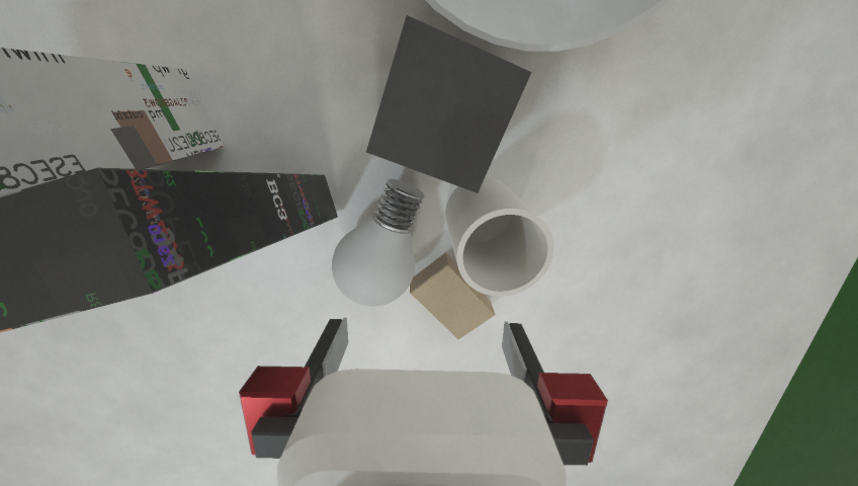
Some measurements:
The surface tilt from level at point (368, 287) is 2°.
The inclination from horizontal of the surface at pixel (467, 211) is 90°.
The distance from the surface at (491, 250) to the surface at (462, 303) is 4.7 cm.
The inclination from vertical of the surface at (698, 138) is 90°.
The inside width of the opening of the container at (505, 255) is 4.6 cm.
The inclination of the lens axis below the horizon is 66°.
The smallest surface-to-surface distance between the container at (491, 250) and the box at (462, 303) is 1.4 cm.
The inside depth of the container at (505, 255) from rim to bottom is 7.0 cm.
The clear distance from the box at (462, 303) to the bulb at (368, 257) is 1.0 cm.
